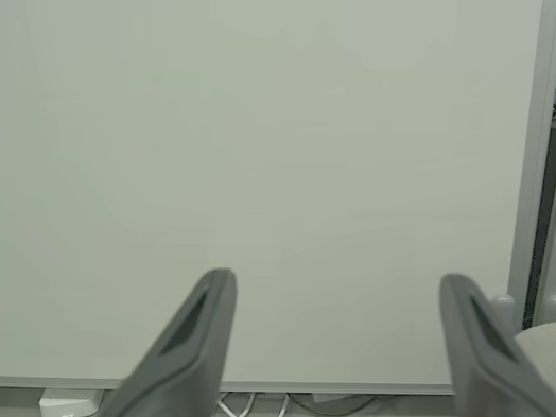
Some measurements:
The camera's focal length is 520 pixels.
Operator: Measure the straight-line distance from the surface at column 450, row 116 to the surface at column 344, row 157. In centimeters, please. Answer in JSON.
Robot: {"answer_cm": 14.9}
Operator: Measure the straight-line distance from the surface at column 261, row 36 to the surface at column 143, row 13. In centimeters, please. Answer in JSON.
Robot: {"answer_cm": 14.9}
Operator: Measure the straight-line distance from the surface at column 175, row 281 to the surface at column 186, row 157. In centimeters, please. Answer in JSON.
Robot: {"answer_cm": 19.2}
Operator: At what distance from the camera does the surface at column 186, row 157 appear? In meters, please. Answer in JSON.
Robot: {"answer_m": 0.740}
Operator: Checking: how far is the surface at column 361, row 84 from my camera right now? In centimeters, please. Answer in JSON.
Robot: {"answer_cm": 67.4}
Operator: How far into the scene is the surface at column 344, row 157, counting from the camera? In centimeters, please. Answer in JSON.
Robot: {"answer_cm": 70.5}
